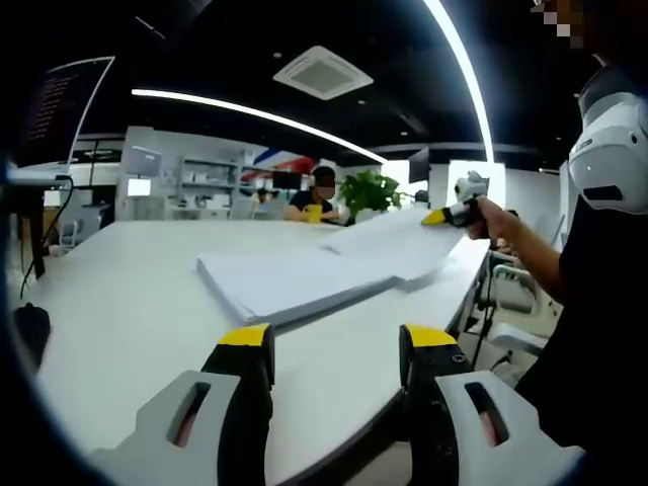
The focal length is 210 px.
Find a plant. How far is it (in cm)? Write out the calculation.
Position in the image: (368, 189)
Opposite edges: (345, 198), (398, 185)
Span in the image = sqrt((398 - 345)^2 + (198 - 185)^2) = 55 px
Real span ≈ 25.4 cm
Depth = focal length * real span / span in the image = 210 * 25.4 / 55 = 97.0 cm
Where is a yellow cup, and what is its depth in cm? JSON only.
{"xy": [314, 210], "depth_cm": 136.3}
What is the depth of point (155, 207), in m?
1.813
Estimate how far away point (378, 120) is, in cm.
394.2
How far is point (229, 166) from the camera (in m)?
4.767
